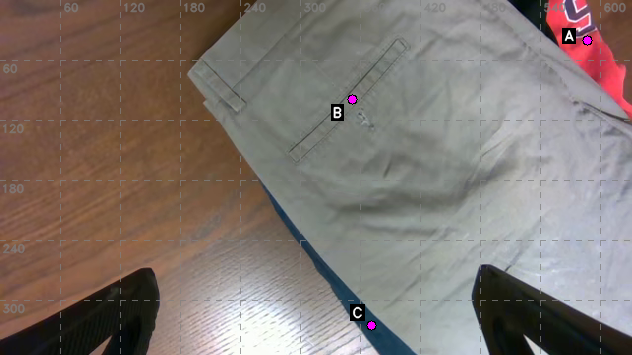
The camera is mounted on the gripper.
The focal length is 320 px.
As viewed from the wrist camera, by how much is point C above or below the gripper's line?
Down: 18.5 cm.
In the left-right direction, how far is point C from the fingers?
Right: 5.5 cm.
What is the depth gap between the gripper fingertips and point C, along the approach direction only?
14.7 cm.
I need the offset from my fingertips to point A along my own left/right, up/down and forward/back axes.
Right: 27.5 cm / up: 6.3 cm / forward: 27.9 cm.
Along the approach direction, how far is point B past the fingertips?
20.4 cm.
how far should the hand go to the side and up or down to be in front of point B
Right: 3.2 cm / up: 1.8 cm.
